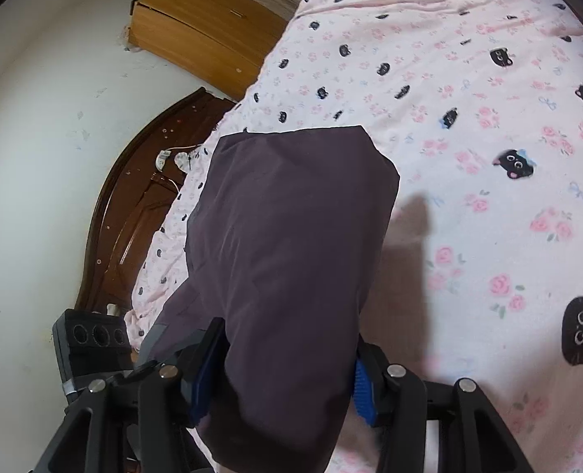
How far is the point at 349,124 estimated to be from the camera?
39.3 cm

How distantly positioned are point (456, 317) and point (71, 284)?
1630 mm

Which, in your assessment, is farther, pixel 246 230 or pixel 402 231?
pixel 402 231

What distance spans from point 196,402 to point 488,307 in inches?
6.27

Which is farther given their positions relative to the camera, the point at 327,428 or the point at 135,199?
the point at 135,199

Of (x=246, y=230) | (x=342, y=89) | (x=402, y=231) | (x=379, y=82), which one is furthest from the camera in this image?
(x=342, y=89)

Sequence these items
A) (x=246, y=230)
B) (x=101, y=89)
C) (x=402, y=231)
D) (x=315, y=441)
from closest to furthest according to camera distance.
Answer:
(x=315, y=441), (x=246, y=230), (x=402, y=231), (x=101, y=89)

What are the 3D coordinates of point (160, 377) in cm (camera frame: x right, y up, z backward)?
(-4.1, -4.3, -6.2)

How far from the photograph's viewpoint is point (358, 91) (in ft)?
1.435

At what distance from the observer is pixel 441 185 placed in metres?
0.188

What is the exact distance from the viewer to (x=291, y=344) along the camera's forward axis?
78mm

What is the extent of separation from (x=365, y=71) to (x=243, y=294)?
1.757ft

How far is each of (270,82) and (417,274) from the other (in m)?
0.643

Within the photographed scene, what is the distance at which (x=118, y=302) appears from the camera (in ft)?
3.597

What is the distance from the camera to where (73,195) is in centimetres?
105.2

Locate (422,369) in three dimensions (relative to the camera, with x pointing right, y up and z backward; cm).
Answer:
(8.4, -8.2, -12.9)

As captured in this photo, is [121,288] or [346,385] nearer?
[346,385]

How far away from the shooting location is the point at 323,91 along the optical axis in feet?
1.718

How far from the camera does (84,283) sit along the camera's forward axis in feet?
3.464

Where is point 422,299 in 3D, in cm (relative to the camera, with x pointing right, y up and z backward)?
(9.3, -4.3, -15.8)

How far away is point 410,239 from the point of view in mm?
193

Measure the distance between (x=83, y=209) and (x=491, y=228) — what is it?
1637 mm

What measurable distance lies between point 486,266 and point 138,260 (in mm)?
1421
